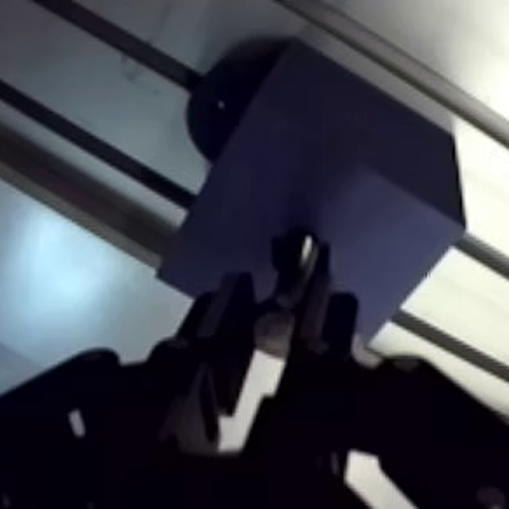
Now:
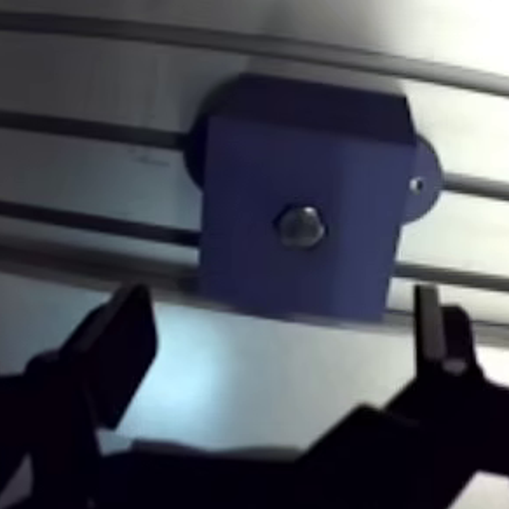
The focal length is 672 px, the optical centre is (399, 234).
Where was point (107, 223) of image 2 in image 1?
[64, 125]
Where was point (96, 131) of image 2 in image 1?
[92, 23]
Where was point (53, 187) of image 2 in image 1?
[21, 64]
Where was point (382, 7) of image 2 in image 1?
[463, 29]
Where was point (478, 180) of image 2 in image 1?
[474, 239]
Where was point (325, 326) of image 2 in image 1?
hidden
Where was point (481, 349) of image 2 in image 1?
hidden
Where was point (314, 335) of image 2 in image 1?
hidden
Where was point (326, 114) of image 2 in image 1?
[365, 133]
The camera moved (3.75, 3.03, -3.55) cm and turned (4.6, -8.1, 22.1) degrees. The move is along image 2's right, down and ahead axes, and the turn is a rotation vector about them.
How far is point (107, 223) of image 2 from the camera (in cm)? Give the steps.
Match in image 1: (64, 125)
Lens distortion: too large to triangulate
Depth ≈ 32.2 cm
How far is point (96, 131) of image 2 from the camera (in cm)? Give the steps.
Match in image 1: (92, 23)
Lens distortion: too large to triangulate
Depth ≈ 29.9 cm
